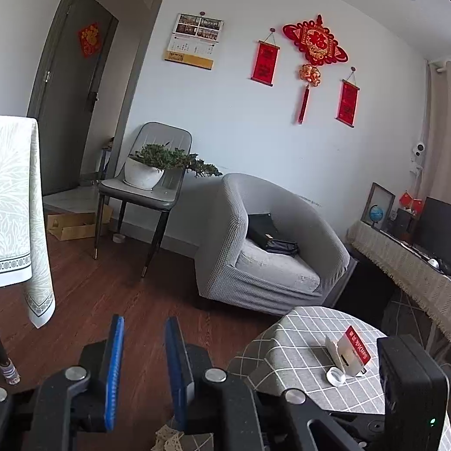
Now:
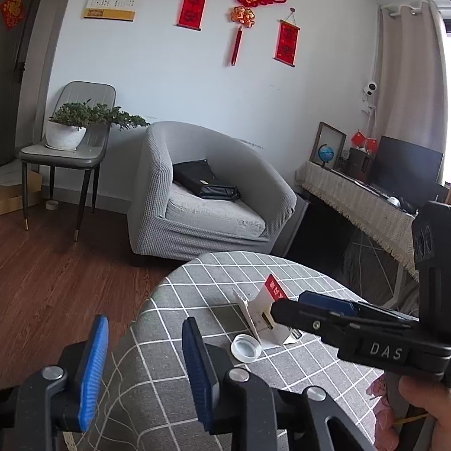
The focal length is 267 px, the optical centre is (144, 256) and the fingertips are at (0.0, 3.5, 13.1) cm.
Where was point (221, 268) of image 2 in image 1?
[310, 319]
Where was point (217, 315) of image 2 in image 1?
[314, 353]
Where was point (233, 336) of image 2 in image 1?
[328, 369]
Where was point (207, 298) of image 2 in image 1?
[306, 341]
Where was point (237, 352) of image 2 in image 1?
[331, 379]
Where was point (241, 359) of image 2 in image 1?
[333, 384]
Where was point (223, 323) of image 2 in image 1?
[319, 359]
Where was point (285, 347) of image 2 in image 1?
[356, 379]
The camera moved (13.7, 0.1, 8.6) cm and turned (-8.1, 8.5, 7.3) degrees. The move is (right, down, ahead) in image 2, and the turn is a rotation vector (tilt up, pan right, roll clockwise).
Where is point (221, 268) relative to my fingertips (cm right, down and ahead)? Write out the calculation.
Same point in image 1: (310, 319)
Lens distortion: too large to triangulate
Depth by eye ~ 37.2 cm
Right of the camera ~ 11.1 cm
Down from the camera ~ 1.8 cm
Offset = (right, down, depth) - fingertips = (11.1, 1.8, 37.2) - (0.0, 3.5, 13.1) = (11.1, -1.7, 24.1) cm
Between the fingers? no
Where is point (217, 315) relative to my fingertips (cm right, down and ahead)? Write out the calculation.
Same point in image 1: (314, 353)
Lens distortion: too large to triangulate
Depth by eye ~ 28.4 cm
Right of the camera ~ 8.1 cm
Down from the camera ~ 6.6 cm
Offset = (right, down, depth) - fingertips = (8.1, 6.6, 28.4) - (0.0, 3.5, 13.1) = (8.1, 3.1, 15.3) cm
Between the fingers? no
